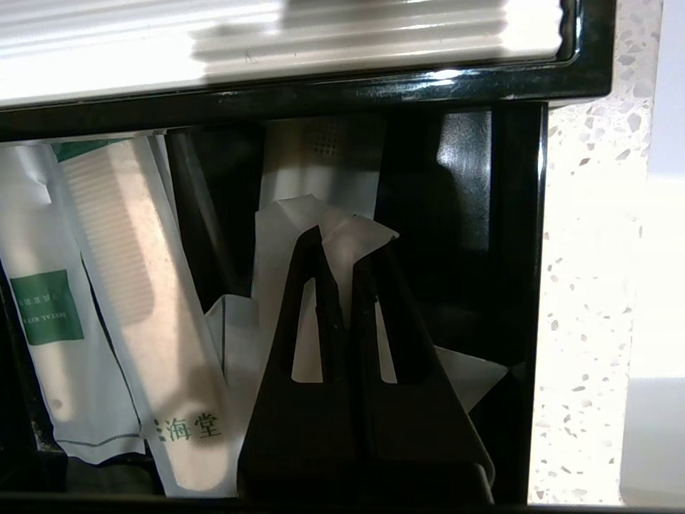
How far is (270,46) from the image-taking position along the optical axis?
0.10 m

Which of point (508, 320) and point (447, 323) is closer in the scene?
point (508, 320)

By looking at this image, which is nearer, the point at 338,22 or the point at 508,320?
the point at 338,22

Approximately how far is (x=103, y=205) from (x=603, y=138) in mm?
170

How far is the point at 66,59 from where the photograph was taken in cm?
10.6

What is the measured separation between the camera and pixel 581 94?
3.84 inches

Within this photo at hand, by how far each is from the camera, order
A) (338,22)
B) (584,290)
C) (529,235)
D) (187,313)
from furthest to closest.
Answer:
(584,290)
(187,313)
(529,235)
(338,22)

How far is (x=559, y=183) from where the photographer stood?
0.553 feet

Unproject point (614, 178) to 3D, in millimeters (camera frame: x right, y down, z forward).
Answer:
(92, -27, 167)

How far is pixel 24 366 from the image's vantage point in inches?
7.40

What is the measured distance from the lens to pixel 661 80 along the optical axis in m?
0.17

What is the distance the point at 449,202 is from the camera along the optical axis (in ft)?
0.53

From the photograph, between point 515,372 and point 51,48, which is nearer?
point 51,48

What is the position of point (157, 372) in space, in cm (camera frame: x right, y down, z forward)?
(-6.5, 4.0, 15.6)

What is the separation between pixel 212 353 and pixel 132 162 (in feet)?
0.23

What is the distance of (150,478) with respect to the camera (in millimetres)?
189

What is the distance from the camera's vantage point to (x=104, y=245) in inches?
5.93

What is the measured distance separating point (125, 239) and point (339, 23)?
0.10 m

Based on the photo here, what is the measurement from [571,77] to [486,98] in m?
0.02

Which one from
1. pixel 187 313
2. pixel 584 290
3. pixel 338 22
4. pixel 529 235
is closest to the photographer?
pixel 338 22

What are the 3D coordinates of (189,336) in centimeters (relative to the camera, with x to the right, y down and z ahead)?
(-5.2, 2.7, 15.4)

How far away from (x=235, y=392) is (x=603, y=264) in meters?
0.14

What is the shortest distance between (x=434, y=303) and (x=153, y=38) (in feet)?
0.40
